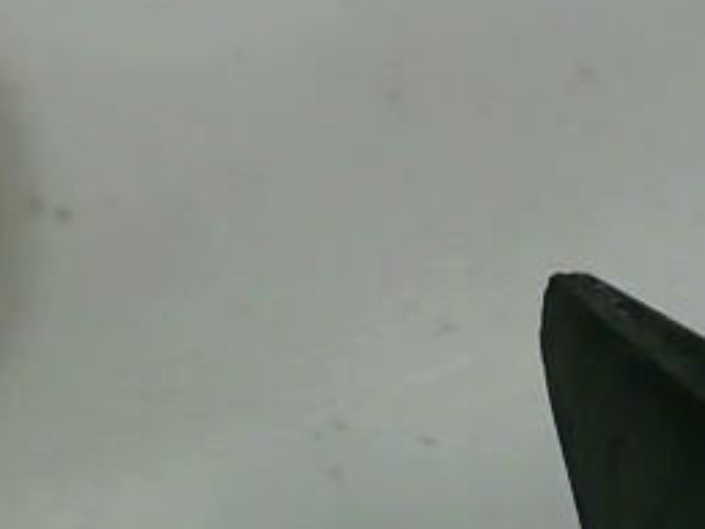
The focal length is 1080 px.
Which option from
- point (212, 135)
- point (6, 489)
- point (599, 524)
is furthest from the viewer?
point (212, 135)

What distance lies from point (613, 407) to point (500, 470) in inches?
10.12

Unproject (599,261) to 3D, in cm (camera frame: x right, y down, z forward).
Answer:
(8.8, -0.2, 39.6)

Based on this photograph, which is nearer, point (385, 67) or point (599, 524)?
point (599, 524)

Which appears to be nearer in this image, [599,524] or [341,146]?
[599,524]

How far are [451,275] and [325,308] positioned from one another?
47 millimetres

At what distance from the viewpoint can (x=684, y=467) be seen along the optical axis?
0.347ft

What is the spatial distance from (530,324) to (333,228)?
78 mm

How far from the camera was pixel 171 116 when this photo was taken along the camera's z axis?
0.40 meters

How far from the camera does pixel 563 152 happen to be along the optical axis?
40.6 cm

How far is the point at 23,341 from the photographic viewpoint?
378mm

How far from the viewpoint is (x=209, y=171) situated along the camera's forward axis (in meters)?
0.40

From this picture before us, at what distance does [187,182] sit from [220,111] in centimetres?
3.1

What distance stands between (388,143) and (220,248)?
2.91 inches

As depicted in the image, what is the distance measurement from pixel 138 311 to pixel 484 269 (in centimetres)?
12.5

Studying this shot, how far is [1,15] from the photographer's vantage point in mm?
408

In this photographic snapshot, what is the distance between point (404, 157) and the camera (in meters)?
0.40

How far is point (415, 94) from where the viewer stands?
408 mm

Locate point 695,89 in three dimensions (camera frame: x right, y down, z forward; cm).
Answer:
(12.9, -6.7, 41.5)

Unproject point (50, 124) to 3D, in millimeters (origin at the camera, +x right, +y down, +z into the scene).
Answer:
(-115, -53, 398)

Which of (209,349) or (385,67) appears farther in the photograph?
(385,67)

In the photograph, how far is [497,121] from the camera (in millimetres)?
407

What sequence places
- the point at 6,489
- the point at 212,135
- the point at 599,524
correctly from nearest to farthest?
1. the point at 599,524
2. the point at 6,489
3. the point at 212,135
